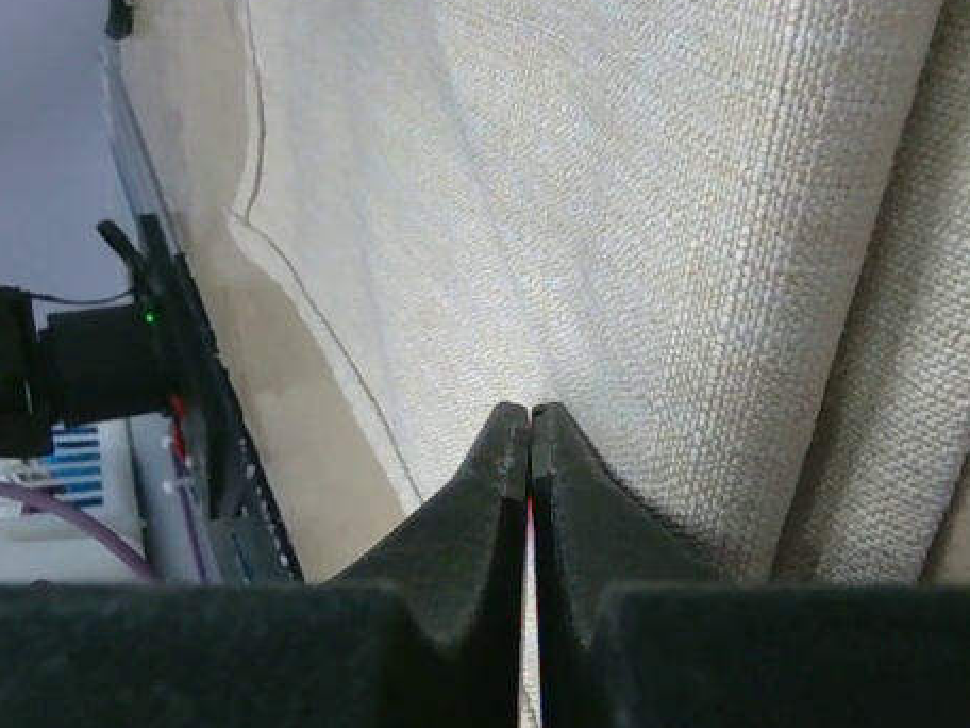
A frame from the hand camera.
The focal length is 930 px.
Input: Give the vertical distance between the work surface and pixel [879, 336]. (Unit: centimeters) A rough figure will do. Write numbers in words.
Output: zero centimetres
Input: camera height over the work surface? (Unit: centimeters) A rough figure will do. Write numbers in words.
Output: seven centimetres
